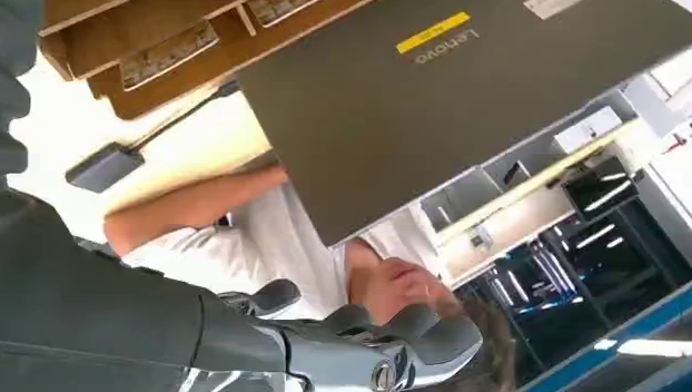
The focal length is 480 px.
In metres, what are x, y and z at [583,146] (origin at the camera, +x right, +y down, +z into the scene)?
(1.263, -0.263, 2.525)

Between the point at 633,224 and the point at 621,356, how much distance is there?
218.6cm

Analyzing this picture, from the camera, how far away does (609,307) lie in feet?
18.260

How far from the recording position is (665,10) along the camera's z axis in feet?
1.248

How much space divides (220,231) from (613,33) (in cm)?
51.3

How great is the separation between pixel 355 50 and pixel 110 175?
309mm

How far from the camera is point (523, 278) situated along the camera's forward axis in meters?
5.968

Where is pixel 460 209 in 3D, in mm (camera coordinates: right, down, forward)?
(624, 76, 2627)

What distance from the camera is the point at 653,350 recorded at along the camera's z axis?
3875mm

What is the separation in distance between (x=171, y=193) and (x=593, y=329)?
6.055 meters

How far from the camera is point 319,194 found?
36.7 centimetres

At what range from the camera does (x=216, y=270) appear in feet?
2.106

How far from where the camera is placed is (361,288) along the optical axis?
0.685 m

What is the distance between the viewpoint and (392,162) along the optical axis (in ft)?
1.206

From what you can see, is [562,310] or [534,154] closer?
[534,154]

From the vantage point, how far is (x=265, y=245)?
69.7 cm

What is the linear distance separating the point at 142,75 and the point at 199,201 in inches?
16.81

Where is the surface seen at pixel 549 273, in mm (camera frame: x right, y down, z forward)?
(2495, 951, 5862)

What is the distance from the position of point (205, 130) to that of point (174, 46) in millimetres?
331

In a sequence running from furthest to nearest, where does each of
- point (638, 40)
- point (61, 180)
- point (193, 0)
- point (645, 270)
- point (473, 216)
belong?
point (645, 270)
point (473, 216)
point (61, 180)
point (638, 40)
point (193, 0)

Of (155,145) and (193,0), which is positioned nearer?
(193,0)

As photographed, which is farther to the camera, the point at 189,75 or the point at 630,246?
the point at 630,246

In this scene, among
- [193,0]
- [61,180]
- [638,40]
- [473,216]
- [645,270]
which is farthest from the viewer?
[645,270]
